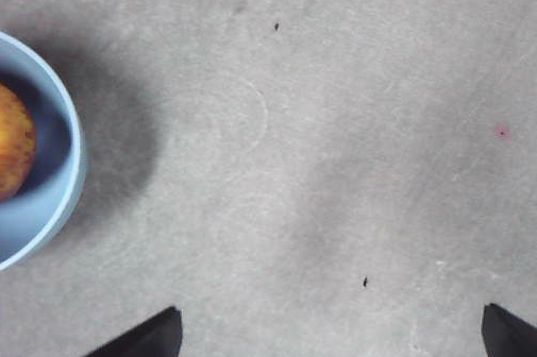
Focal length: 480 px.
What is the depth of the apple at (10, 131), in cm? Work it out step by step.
Physical span ≈ 5.1 cm
Edges: (10, 89), (10, 197)
Span in the image = 197 - 89 = 108 px
Distance from the camera = focal length × physical span / span in the image = 480 × 5.1 / 108 = 22.7 cm
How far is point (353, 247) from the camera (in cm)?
28.7
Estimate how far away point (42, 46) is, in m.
0.271
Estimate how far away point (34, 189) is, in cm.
25.6
